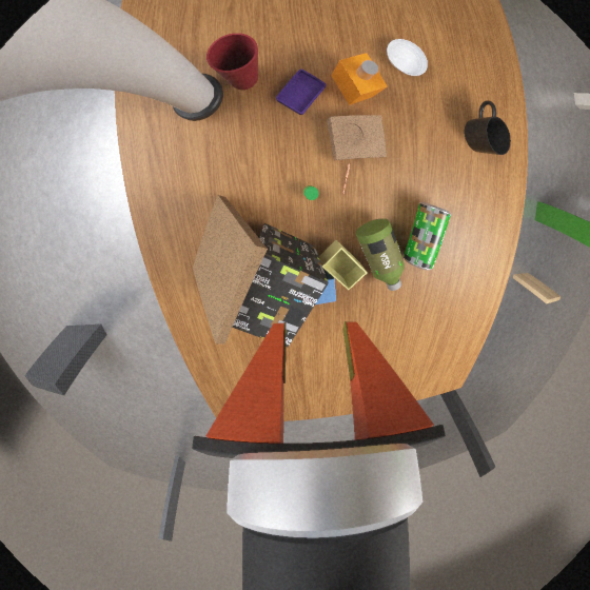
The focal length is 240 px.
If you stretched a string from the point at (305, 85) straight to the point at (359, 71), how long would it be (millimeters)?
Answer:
around 108 mm
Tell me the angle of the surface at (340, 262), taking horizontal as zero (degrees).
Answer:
around 0 deg
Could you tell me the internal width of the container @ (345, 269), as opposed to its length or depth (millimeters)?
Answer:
around 44 mm
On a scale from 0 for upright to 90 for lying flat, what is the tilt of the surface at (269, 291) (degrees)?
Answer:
around 90 deg
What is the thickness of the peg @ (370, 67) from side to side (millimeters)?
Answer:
around 24 mm
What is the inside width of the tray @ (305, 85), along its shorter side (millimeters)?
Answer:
around 48 mm
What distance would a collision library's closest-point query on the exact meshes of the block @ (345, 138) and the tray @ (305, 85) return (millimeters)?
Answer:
around 38 mm
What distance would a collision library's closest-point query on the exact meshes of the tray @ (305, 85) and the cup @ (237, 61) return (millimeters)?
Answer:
around 46 mm
